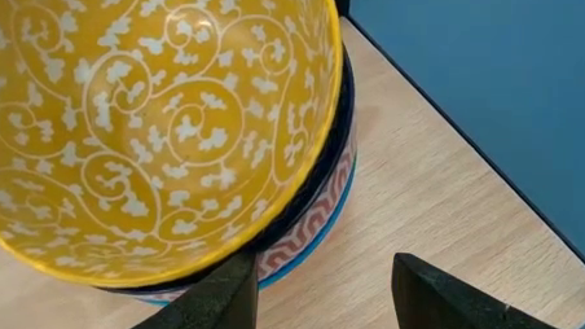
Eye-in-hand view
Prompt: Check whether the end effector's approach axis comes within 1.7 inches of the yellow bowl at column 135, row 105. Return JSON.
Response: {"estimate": false}

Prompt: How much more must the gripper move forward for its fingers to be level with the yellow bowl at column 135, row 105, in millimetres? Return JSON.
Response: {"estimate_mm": 67}

